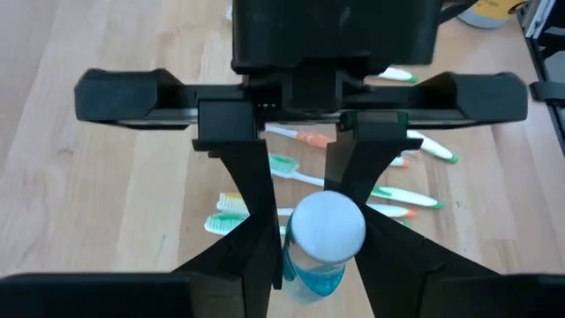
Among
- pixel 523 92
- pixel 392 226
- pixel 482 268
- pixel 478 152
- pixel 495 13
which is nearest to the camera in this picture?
pixel 482 268

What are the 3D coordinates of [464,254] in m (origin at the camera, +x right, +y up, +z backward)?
(0.171, -0.088, -0.270)

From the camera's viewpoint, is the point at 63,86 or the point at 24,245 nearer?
the point at 24,245

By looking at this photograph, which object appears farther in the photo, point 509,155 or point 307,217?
point 509,155

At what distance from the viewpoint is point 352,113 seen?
0.12 metres

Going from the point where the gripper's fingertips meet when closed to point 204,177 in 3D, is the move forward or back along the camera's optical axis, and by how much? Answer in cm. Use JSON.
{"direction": "forward", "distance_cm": 13.9}

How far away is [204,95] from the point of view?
0.360 ft

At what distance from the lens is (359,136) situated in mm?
111

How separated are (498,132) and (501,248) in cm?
13.1

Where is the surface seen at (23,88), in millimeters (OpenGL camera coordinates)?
(-226, 63, -245)

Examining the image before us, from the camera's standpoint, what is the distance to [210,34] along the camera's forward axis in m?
0.30

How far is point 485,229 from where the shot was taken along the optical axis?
28.2 centimetres

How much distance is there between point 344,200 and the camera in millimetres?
89

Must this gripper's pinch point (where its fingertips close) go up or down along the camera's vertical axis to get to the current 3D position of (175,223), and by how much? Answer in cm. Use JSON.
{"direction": "down", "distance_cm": 3.1}

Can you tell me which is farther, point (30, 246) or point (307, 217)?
point (30, 246)

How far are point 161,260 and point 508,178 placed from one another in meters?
0.35

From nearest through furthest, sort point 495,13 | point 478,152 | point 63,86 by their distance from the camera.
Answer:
1. point 63,86
2. point 478,152
3. point 495,13

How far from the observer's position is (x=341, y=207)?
88 millimetres

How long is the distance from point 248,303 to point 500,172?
346 mm

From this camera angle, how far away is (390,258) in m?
0.07

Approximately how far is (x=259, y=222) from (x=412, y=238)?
43 millimetres

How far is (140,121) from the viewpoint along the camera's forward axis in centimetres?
10.5

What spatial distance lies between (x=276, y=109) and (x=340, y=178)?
0.134 feet

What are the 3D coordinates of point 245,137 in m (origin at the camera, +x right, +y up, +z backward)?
(-0.015, 0.009, -0.108)

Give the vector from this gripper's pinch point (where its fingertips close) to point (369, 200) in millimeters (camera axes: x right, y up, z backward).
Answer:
(68, -16, -156)

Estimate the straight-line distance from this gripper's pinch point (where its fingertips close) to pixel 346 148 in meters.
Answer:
0.03

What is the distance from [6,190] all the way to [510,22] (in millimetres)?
597
